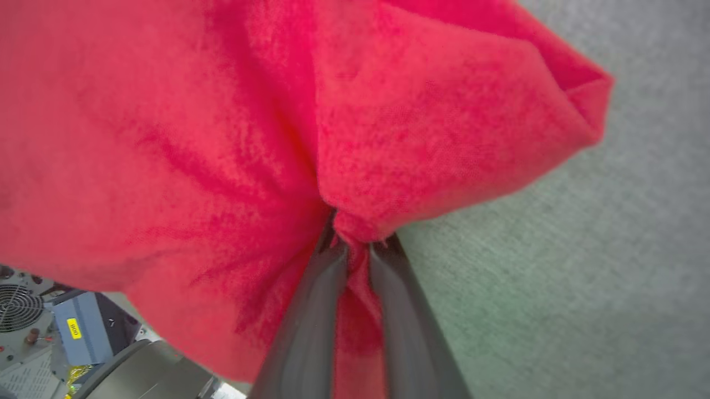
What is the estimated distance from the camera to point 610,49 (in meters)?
0.076

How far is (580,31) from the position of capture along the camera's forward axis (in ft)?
0.250

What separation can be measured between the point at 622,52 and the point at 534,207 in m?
0.051

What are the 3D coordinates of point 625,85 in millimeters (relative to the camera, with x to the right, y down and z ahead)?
(80, -33, 77)

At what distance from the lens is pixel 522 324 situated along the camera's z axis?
3.69 inches

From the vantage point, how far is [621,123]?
7.8 cm

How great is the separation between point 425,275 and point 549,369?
0.058 m

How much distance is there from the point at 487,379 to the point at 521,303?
1.33 inches

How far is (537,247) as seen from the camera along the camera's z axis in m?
0.088

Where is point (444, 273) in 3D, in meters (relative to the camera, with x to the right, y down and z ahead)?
(0.031, 0.027, 0.094)

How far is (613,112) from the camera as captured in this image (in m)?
0.078

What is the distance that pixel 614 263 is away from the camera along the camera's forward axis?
8.5 cm

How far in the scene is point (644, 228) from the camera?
82 millimetres

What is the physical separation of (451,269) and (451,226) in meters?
0.016
